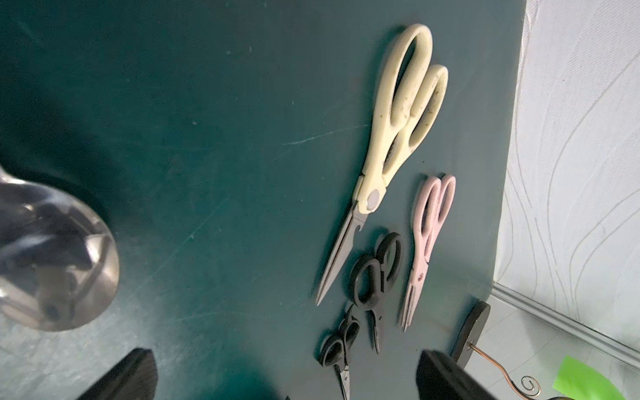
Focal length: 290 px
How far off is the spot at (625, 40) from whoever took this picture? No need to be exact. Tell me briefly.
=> Around 14 inches.
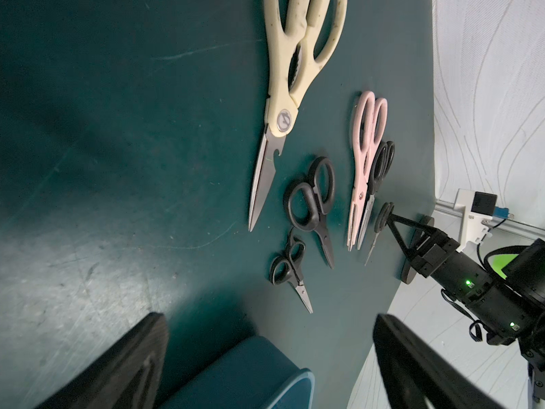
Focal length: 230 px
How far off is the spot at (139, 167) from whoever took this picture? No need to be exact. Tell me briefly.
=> Around 5 inches.
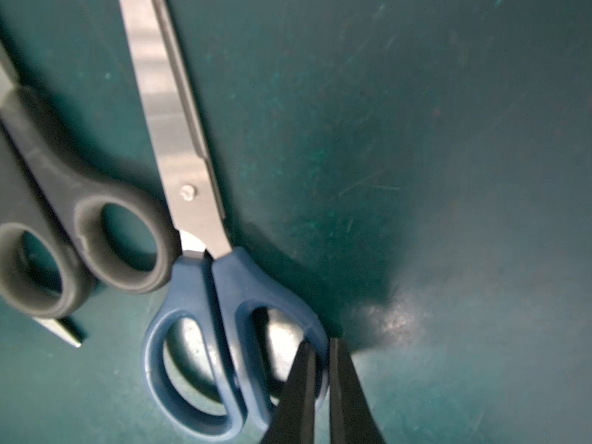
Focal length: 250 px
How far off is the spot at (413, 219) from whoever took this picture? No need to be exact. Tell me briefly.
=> Around 3 inches.
